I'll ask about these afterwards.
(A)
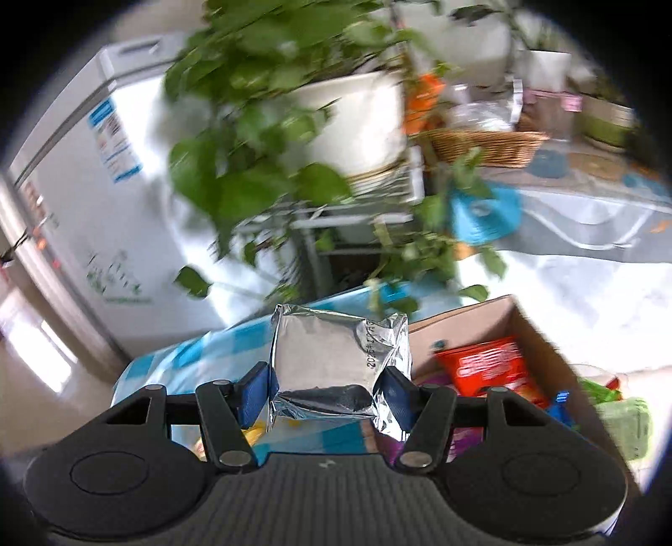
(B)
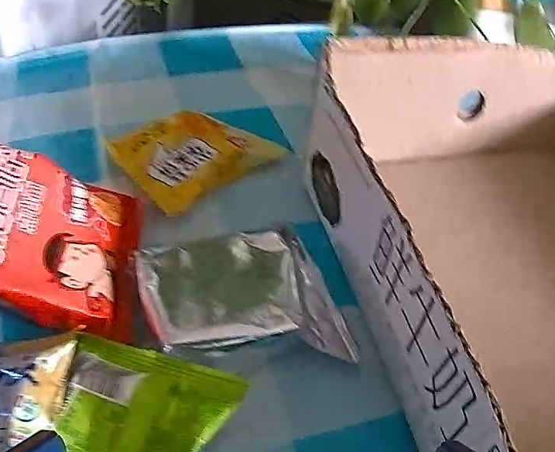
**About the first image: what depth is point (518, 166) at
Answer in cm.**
38.6 cm

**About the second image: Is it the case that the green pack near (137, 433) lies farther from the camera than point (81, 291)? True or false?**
false

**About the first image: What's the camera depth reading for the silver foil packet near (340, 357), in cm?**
13.6 cm

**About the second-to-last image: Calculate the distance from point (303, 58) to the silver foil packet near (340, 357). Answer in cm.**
28.3 cm

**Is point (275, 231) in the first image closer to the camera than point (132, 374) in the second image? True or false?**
false

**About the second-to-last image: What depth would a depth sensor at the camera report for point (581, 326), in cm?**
42.3 cm

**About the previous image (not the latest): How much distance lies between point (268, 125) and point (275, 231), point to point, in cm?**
13.5 cm

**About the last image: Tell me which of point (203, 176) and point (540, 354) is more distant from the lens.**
point (203, 176)

